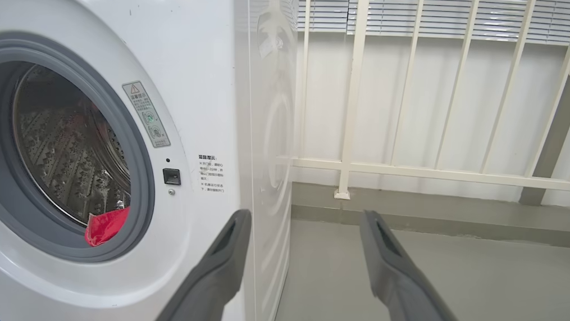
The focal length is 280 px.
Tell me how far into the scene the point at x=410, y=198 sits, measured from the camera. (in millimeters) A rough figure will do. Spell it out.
One thousand two hundred fifty-one millimetres.
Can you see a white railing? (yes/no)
Yes.
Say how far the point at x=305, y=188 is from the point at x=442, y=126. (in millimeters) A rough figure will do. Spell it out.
Six hundred sixty millimetres.
